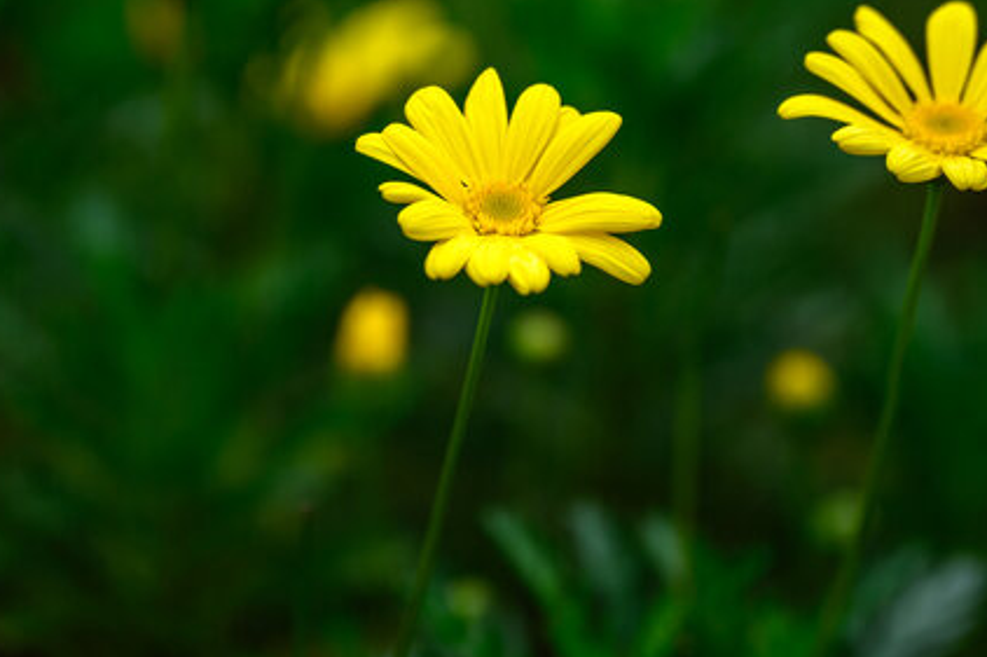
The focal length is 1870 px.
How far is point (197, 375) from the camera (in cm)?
40.5
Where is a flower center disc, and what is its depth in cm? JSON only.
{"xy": [946, 127], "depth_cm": 29.5}
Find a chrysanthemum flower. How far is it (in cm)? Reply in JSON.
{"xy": [950, 97], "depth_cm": 30.2}
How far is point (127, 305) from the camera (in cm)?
40.2
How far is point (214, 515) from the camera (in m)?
0.417
